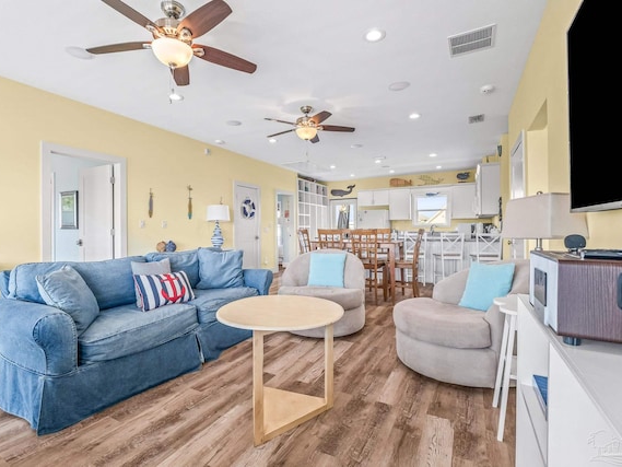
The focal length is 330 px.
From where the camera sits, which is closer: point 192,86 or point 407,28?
point 407,28

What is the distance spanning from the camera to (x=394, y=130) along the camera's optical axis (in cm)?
515

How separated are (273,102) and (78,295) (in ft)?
9.75

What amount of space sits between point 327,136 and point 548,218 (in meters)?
4.15

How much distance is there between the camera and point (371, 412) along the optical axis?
76.1 inches

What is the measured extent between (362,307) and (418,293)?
1830 mm

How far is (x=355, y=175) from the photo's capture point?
9.32 metres

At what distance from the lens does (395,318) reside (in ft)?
8.61

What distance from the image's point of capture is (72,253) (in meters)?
4.98

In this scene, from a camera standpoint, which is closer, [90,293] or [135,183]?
[90,293]

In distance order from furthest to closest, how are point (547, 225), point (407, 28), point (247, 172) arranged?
point (247, 172) > point (407, 28) > point (547, 225)

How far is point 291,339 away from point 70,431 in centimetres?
185

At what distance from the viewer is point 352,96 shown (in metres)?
3.83

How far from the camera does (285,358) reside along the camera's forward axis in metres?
2.75

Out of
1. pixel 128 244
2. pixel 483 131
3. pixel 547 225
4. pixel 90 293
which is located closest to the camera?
pixel 547 225

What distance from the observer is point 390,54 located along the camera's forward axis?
2.91 m

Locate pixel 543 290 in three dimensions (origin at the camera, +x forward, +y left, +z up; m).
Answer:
(0.99, -0.69, -0.17)

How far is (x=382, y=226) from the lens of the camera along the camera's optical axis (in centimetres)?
931

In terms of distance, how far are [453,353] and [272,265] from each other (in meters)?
5.74

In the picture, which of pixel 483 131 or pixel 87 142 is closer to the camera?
pixel 87 142

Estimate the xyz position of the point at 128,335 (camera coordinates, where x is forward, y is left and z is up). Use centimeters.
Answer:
(204, 117, -65)

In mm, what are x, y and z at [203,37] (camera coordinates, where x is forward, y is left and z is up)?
(2627, 880, 1600)

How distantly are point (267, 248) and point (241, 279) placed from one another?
407 centimetres
